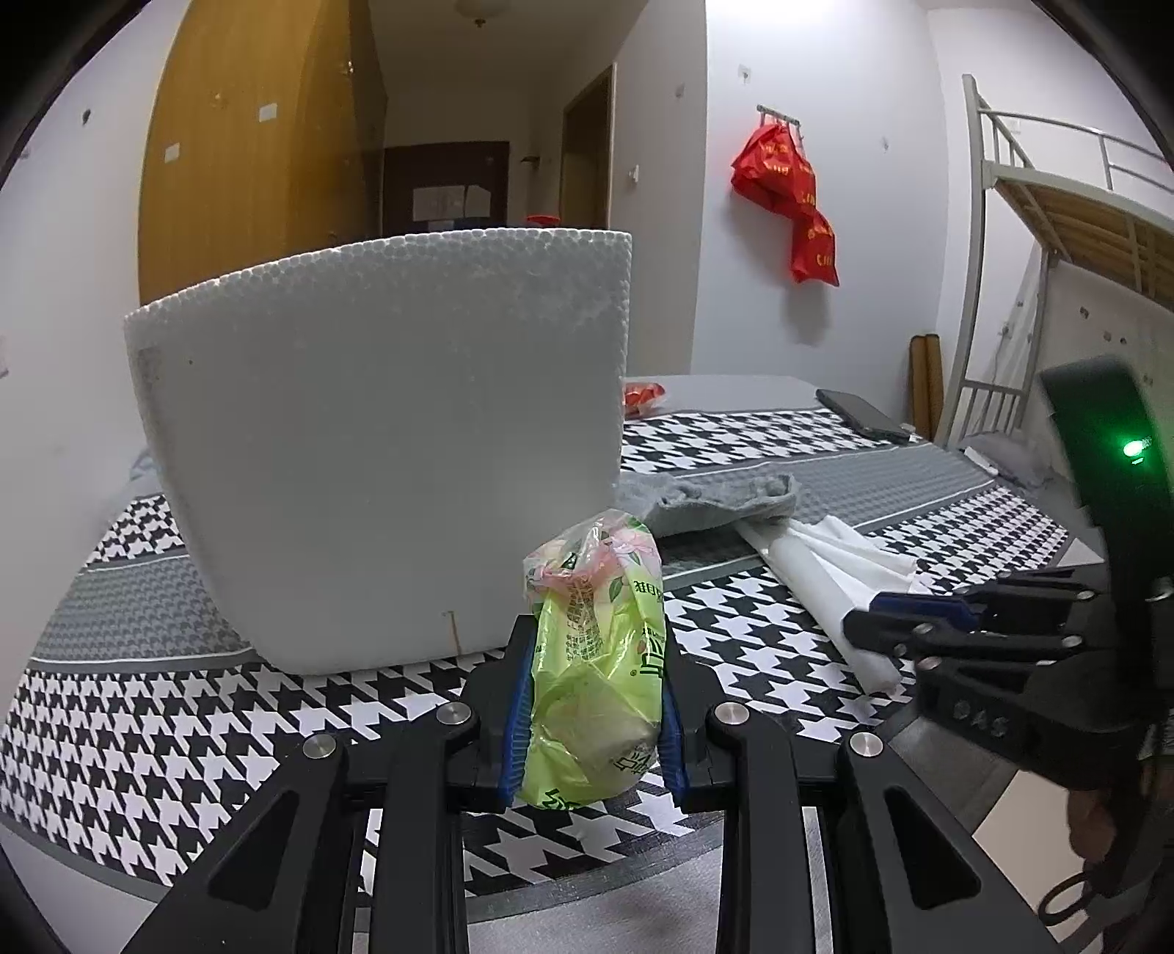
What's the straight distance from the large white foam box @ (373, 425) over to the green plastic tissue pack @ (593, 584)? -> About 0.080 metres, straight-line.
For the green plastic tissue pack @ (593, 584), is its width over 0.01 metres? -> yes
